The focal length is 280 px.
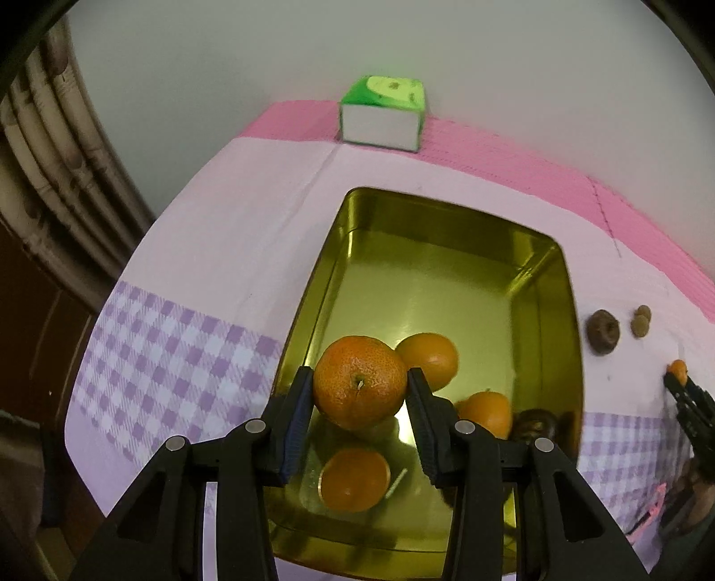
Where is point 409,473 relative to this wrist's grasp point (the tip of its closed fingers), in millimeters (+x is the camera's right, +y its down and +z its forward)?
(31, 67, 12)

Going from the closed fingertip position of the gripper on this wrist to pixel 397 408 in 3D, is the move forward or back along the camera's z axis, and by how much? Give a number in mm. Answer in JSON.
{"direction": "back", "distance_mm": 21}

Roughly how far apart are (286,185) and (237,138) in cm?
15.8

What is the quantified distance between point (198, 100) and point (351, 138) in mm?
387

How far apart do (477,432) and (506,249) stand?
173 millimetres

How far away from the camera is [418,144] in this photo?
0.932 feet

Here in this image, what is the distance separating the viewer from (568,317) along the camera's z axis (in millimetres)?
149

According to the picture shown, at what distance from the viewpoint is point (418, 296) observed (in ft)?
0.647

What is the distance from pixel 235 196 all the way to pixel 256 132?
0.488ft

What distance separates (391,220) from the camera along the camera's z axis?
0.676ft

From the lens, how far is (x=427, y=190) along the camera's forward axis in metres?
0.258

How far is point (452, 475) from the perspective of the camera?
6.5 centimetres

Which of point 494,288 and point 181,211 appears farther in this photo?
point 181,211

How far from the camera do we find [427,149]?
0.298 m

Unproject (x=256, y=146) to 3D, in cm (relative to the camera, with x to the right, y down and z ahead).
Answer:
(-13.1, -20.2, 29.6)

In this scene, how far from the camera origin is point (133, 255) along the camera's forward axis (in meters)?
0.215

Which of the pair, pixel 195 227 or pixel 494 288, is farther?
pixel 195 227

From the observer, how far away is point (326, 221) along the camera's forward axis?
0.231 m

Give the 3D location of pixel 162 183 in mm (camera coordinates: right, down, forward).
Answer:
(-585, -361, 618)

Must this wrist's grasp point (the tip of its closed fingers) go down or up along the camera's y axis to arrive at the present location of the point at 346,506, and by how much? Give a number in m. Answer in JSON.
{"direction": "down", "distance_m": 0.066}

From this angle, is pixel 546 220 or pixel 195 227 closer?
pixel 195 227

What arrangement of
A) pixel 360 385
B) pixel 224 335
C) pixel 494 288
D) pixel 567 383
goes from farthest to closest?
pixel 494 288, pixel 224 335, pixel 567 383, pixel 360 385

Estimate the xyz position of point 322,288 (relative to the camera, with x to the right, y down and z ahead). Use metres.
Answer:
(-0.023, -0.010, 0.175)

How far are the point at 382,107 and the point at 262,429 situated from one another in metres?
0.309

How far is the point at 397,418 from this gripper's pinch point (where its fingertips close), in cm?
5.1

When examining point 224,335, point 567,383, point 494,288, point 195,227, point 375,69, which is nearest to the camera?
point 567,383

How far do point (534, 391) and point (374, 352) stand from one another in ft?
0.461
